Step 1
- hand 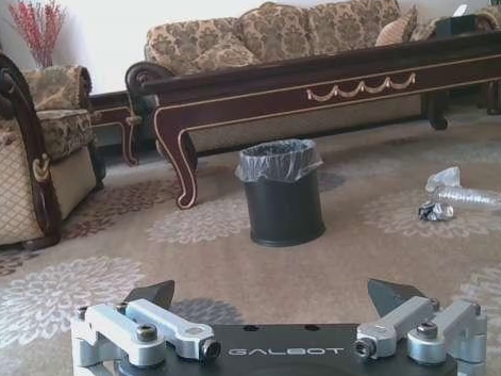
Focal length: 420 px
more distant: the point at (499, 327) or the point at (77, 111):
The point at (77, 111).
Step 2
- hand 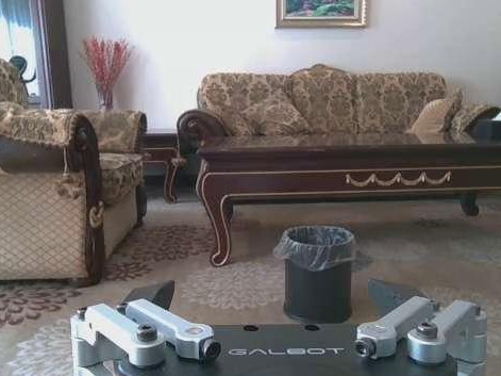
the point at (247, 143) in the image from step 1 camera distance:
2.78m.
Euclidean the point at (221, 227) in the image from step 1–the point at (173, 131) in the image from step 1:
0.45m.
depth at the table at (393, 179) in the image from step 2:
1.77m.
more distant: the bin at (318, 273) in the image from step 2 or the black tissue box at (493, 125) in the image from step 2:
The black tissue box.
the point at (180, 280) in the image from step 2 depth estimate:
1.65m.
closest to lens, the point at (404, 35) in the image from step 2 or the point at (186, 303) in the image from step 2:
The point at (186, 303) in the image from step 2.
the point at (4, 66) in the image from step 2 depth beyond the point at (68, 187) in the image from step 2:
0.79m.
